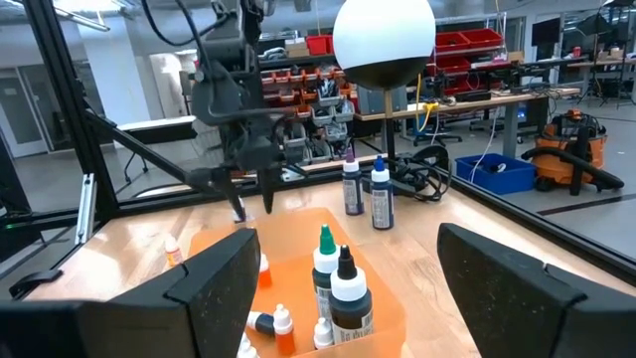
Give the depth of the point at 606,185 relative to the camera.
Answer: Maybe 2.38 meters.
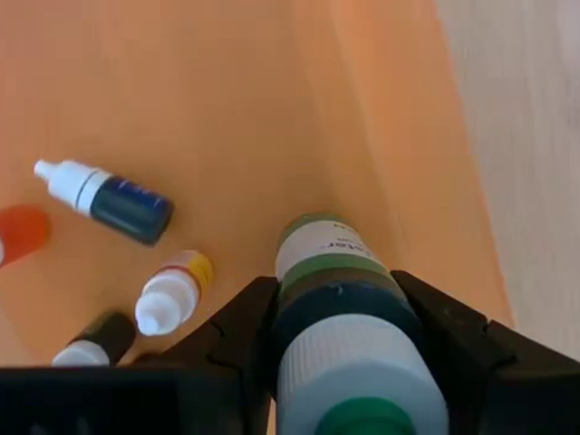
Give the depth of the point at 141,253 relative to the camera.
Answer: Maybe 0.16 meters.
